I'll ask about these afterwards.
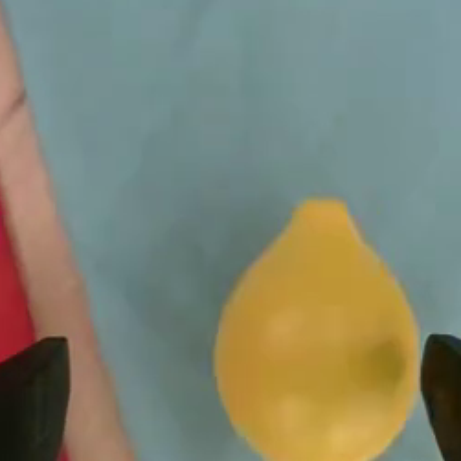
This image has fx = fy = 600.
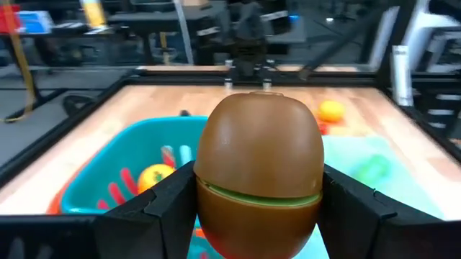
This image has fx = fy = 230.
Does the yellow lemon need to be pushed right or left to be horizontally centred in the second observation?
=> right
